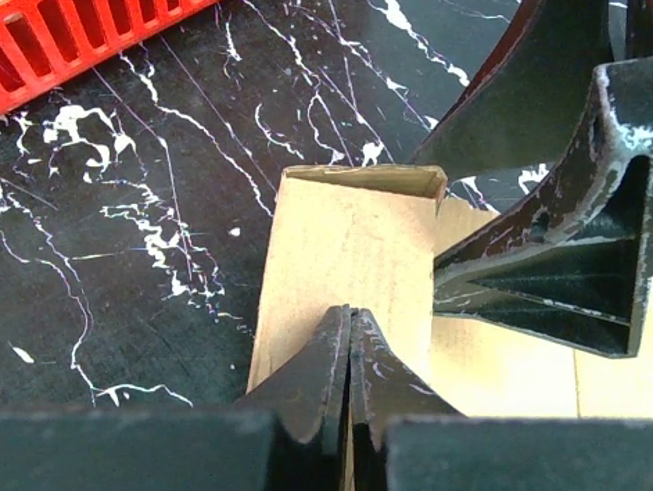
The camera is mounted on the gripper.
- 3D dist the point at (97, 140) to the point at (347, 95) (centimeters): 13.0
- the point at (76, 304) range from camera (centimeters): 23.9
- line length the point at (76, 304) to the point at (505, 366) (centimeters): 19.2
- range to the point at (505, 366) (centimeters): 24.1
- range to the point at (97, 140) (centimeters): 27.1
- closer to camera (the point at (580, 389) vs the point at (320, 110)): point at (580, 389)
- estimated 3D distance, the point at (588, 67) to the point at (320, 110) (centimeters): 14.9
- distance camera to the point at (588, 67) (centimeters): 17.1
